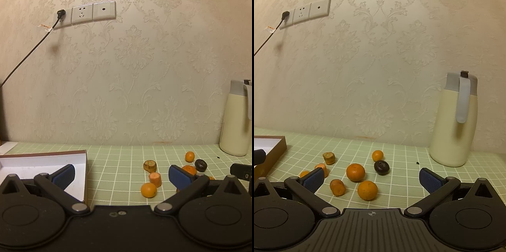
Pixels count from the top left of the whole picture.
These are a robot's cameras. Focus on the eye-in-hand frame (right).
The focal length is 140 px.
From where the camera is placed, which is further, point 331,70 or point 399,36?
point 331,70

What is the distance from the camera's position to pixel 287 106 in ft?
1.837

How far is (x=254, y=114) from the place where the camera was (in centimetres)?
59.9

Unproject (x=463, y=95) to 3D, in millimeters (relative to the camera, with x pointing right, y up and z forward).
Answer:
(199, 75, 298)

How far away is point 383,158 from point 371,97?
0.718ft

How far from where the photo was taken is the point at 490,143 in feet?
1.622

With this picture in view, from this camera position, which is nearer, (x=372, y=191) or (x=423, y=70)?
(x=372, y=191)

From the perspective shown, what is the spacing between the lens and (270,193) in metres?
0.055

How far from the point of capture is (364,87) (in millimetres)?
503

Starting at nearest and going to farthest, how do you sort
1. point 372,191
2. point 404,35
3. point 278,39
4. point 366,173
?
point 372,191 → point 366,173 → point 404,35 → point 278,39

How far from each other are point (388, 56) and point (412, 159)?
1.146 ft

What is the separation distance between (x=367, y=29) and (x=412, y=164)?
18.81 inches

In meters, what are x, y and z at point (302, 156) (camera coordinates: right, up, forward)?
(-0.238, -0.094, 0.395)

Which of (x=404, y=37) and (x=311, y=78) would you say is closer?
(x=404, y=37)

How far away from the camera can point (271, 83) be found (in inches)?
21.01

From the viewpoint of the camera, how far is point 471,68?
16.87 inches

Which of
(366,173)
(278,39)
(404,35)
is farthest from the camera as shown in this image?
(278,39)

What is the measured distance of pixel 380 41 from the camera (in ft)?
1.462

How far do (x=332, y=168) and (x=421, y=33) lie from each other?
517 millimetres

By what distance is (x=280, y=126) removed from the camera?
59.4 cm

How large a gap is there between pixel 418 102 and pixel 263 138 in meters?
0.578

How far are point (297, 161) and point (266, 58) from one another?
56.2 cm

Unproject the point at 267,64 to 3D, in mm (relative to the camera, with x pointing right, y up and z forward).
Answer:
(-544, 316, 505)
